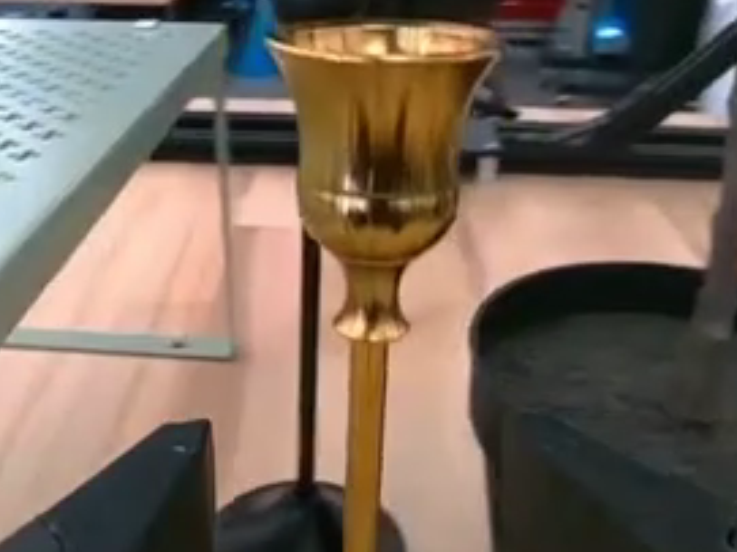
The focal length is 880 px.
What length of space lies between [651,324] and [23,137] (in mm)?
192

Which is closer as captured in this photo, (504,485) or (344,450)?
(504,485)

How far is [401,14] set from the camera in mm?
606

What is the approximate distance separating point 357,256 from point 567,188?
1.759 ft

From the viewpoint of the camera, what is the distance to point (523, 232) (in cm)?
56.5

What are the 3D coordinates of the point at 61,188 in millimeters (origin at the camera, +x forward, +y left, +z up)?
(175, 63, 18)

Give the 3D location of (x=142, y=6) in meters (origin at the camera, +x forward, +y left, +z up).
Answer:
(1.887, 0.492, 0.583)

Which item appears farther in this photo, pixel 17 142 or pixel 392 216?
pixel 17 142

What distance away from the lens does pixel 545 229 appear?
0.567 m

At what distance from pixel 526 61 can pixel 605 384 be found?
173.11 inches

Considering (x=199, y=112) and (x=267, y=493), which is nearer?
(x=267, y=493)

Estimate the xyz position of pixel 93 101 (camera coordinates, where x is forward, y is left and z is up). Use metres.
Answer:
(0.236, 0.075, 0.047)

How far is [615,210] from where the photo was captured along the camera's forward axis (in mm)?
607

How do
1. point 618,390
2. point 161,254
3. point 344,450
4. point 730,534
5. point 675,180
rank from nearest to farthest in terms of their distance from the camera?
point 730,534 → point 618,390 → point 344,450 → point 161,254 → point 675,180

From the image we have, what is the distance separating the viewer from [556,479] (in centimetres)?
8.9

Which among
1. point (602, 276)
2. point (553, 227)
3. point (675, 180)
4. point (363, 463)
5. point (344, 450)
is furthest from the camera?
point (675, 180)

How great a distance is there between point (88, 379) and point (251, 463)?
0.095 m

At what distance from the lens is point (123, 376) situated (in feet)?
1.275

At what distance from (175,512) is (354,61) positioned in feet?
0.194

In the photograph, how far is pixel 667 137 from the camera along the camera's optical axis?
0.697 metres

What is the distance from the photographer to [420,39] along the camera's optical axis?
0.121 metres

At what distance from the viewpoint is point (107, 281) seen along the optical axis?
1.548 ft

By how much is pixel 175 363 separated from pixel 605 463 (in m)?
0.333
